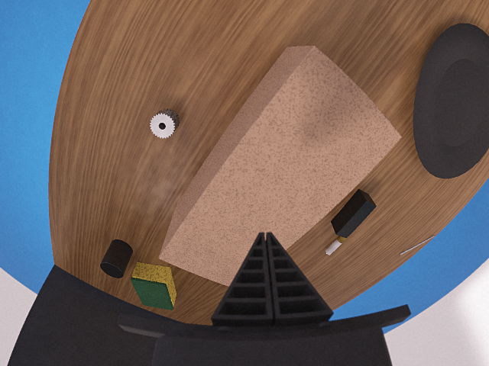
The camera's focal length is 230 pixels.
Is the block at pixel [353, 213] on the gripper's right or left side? Right.
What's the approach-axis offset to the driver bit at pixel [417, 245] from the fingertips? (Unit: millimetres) About 129mm.
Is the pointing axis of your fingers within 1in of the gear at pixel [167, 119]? No.
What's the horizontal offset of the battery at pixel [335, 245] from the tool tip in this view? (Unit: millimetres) Right by 119mm.
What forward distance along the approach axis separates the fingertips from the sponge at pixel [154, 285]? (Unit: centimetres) About 8.7cm.
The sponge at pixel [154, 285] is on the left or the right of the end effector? Left.
